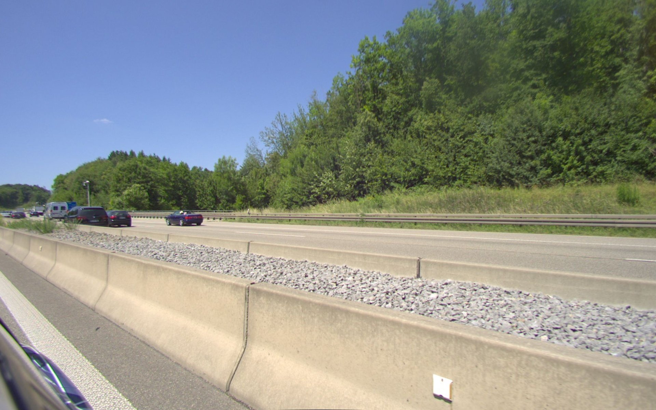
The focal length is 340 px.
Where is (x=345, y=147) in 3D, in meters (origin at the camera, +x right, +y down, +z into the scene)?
(2.51, -6.21, 38.27)

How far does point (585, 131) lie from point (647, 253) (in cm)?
1749

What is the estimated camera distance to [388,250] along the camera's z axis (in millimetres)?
10968

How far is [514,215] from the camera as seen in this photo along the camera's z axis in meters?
18.3

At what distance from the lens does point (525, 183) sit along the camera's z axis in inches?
926

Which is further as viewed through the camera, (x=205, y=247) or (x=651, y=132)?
(x=651, y=132)

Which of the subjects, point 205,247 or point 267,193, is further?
point 267,193

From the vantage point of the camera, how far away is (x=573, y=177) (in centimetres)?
2187

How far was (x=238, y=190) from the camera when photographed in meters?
56.2

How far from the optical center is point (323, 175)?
117 feet

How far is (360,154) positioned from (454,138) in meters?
10.2

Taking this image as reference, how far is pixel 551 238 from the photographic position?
14044mm

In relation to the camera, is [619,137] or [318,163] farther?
[318,163]

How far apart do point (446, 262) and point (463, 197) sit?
661 inches

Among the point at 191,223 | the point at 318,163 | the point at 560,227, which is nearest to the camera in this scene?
the point at 560,227

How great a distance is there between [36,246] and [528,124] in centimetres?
2731

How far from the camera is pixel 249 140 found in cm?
7162

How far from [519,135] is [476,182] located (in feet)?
16.1

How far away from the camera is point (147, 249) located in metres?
6.87

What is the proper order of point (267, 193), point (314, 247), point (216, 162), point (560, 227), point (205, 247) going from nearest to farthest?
1. point (205, 247)
2. point (314, 247)
3. point (560, 227)
4. point (216, 162)
5. point (267, 193)

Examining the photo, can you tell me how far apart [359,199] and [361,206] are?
3755 millimetres

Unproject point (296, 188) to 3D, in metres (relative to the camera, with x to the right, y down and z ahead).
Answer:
(-2.95, -1.59, 37.27)

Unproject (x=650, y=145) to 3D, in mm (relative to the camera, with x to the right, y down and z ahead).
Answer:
(19082, -3289, 19877)
